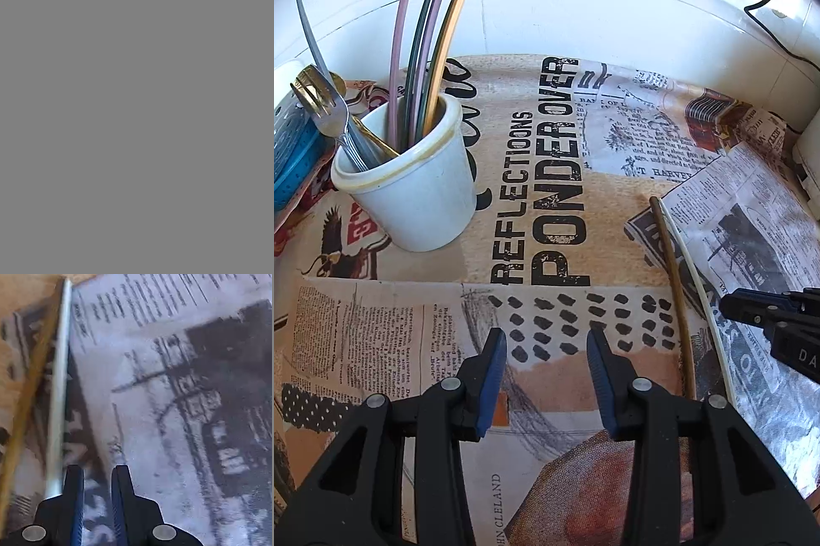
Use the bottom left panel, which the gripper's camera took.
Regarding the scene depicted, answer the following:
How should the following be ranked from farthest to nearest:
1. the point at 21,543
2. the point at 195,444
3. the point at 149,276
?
the point at 149,276
the point at 195,444
the point at 21,543

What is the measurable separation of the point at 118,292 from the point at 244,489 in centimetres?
12.0

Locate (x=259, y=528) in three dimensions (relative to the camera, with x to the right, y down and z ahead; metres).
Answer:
(0.058, 0.053, 0.121)

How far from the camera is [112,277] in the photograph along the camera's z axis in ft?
0.52

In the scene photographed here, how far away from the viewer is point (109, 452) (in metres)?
0.13

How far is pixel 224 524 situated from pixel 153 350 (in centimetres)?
8.8

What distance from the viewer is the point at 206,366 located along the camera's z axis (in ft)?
0.46

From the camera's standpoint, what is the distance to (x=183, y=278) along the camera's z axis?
0.511ft

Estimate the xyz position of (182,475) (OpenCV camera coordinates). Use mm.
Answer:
(21, 29, 129)

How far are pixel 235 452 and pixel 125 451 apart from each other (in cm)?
5.0

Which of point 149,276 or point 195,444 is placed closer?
point 195,444

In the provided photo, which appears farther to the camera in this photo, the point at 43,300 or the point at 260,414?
the point at 43,300

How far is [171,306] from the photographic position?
0.15 metres

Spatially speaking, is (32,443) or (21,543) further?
(32,443)

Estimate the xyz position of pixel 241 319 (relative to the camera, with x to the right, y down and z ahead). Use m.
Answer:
(0.057, -0.047, 0.146)

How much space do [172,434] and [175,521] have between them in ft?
0.13

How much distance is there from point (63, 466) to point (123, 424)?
34mm

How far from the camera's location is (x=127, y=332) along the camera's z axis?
0.15m

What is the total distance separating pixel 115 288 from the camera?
0.16 metres

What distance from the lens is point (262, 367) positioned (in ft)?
0.45

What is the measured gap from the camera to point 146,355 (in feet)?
0.48

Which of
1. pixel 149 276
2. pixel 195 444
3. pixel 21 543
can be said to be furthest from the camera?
pixel 149 276

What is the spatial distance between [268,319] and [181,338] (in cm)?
5.1
